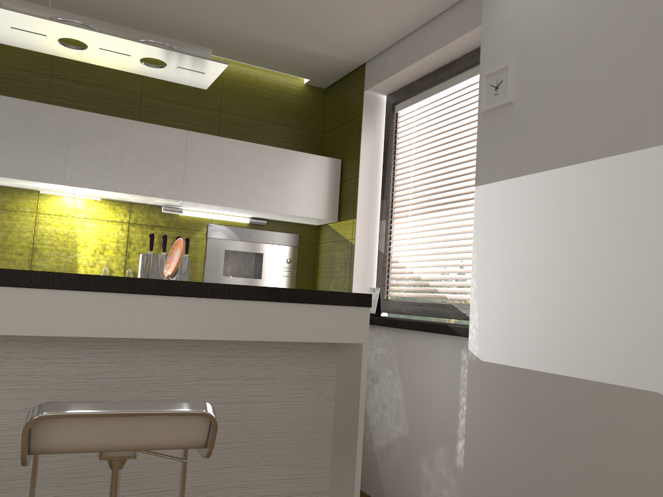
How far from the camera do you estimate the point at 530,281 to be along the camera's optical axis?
2.22m

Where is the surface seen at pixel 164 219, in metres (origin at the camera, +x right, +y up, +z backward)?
(-1.08, 0.19, -3.71)

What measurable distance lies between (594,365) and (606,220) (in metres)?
0.49

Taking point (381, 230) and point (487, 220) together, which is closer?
point (487, 220)

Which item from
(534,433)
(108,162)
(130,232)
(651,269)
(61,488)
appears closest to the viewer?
(651,269)

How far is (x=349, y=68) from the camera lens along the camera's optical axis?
12.8 ft

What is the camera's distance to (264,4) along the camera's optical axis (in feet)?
10.2

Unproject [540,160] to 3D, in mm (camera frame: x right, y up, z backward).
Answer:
(816, 344, -2237)

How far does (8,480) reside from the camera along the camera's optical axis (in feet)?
6.07

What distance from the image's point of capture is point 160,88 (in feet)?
12.2

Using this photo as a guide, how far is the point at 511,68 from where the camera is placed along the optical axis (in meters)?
2.40

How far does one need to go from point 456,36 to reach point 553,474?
2123mm

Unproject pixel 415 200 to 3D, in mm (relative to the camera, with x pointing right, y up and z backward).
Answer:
(1759, 1004, -11955)

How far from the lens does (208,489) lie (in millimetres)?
2146

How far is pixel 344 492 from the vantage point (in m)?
2.27

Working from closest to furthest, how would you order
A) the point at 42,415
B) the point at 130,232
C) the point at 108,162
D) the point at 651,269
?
the point at 42,415 < the point at 651,269 < the point at 108,162 < the point at 130,232

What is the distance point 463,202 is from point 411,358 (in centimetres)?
911

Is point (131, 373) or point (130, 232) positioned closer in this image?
point (131, 373)

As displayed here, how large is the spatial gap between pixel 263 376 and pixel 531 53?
1691 millimetres

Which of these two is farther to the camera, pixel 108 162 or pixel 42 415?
pixel 108 162

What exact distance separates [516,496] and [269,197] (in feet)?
7.42

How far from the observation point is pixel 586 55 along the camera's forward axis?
6.86 feet

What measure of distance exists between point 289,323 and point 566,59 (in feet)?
4.72
